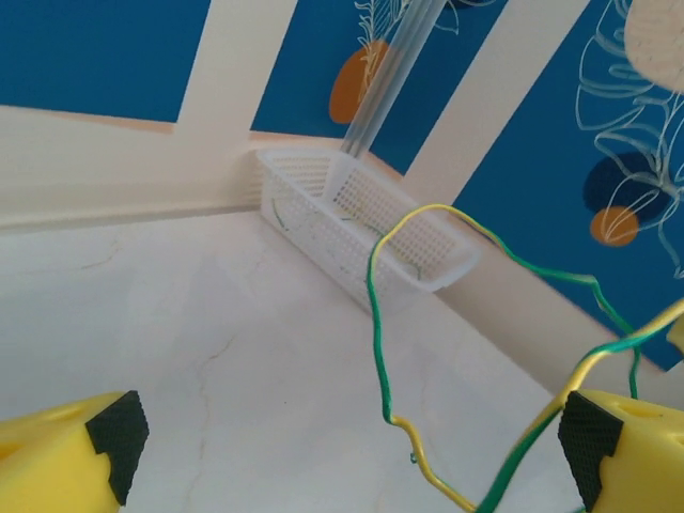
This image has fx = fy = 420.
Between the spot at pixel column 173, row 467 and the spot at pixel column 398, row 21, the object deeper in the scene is the spot at pixel column 398, row 21.
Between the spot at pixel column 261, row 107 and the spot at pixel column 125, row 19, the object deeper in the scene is the spot at pixel column 261, row 107.
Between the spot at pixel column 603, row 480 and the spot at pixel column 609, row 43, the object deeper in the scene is the spot at pixel column 609, row 43.
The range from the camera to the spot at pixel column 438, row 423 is 50 cm.
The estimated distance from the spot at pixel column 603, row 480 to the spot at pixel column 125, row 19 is 51 cm.
